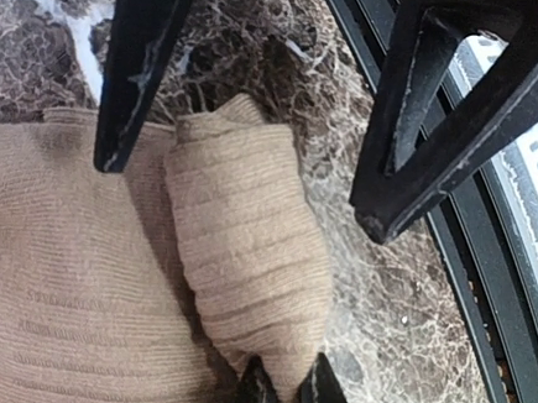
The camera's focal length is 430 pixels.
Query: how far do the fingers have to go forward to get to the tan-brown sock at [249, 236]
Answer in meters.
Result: Around 0.01 meters to go.
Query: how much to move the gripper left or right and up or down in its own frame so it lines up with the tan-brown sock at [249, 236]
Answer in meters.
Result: Move 0.01 meters to the left and 0.03 meters up.
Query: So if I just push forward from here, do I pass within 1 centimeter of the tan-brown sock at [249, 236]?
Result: No.
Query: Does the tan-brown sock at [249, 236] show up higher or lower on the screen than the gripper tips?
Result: In the camera image, the tan-brown sock at [249, 236] appears higher than the gripper tips.
